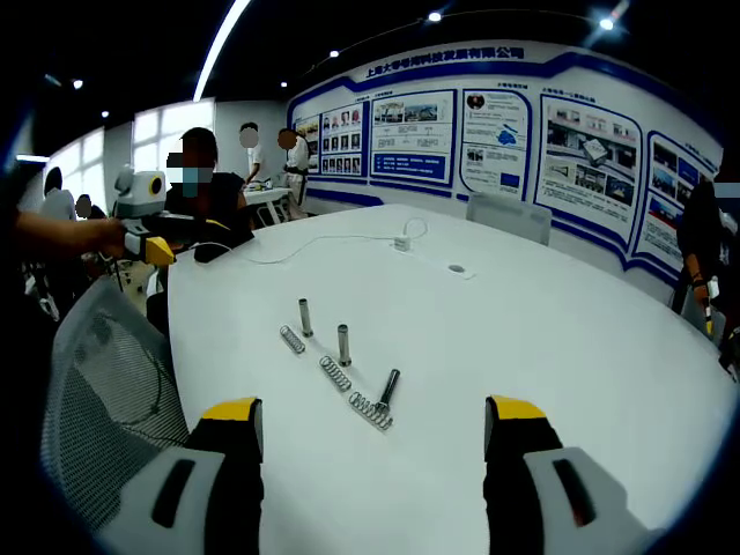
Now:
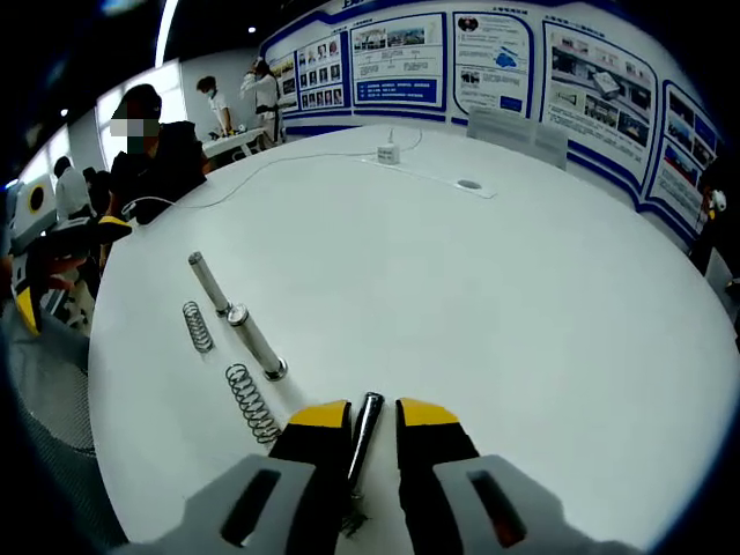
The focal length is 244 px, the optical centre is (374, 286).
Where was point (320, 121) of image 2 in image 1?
[338, 188]
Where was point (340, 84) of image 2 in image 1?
[359, 154]
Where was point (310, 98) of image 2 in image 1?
[330, 163]
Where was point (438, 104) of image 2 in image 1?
[446, 181]
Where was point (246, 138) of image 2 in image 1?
[272, 195]
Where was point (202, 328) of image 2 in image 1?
[297, 340]
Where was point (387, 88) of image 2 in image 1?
[401, 162]
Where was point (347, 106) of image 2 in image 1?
[364, 176]
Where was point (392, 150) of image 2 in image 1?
[405, 240]
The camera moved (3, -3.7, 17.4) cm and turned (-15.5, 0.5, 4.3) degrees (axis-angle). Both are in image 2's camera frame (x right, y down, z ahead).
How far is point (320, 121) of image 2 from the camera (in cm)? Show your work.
Same point in image 1: (338, 188)
Lens distortion: too large to triangulate
Depth ≈ 276.4 cm
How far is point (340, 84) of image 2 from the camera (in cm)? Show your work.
Same point in image 1: (359, 154)
Lens distortion: too large to triangulate
Depth ≈ 215.6 cm
